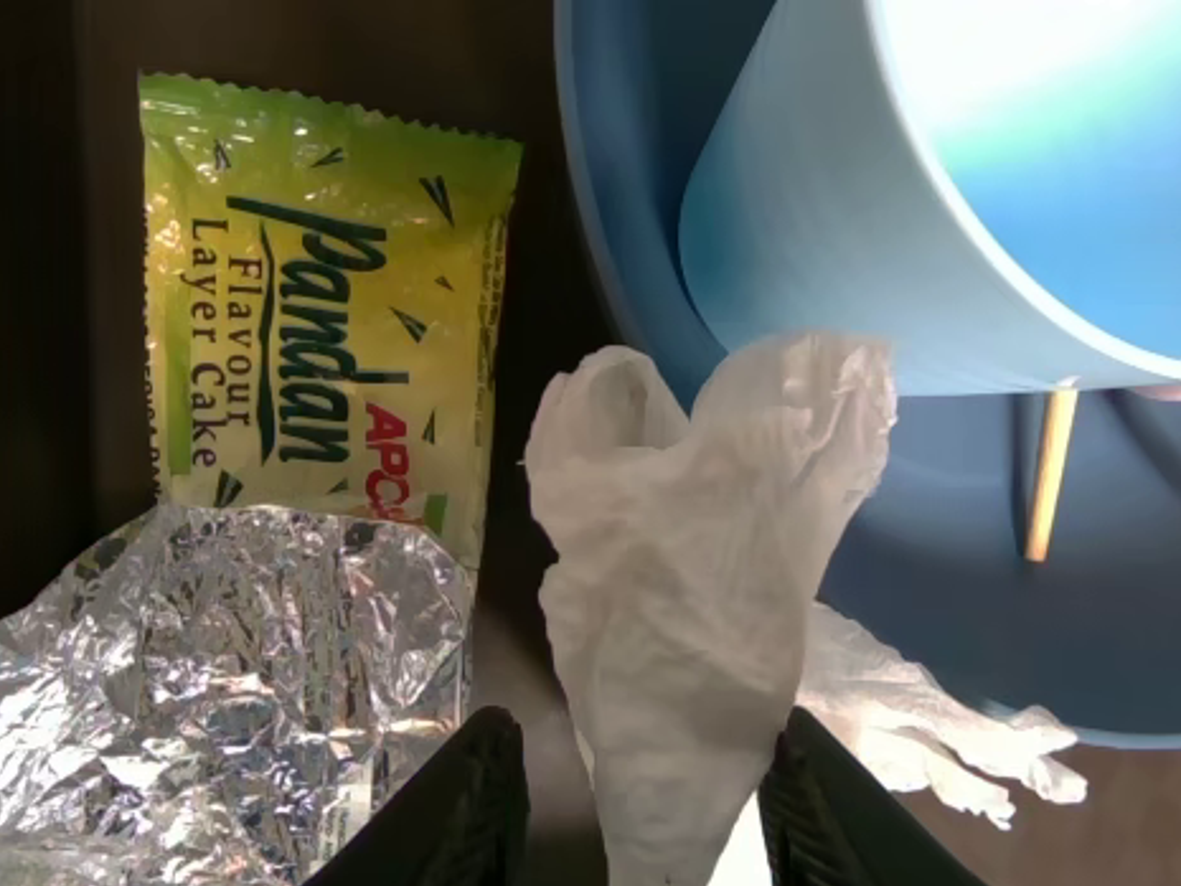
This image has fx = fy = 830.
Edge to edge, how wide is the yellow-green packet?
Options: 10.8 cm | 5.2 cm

5.2 cm

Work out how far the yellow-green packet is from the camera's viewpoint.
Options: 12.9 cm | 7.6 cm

12.9 cm

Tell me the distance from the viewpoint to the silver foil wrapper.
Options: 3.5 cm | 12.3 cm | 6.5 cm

12.3 cm

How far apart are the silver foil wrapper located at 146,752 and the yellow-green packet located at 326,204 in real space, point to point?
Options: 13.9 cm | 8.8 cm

8.8 cm

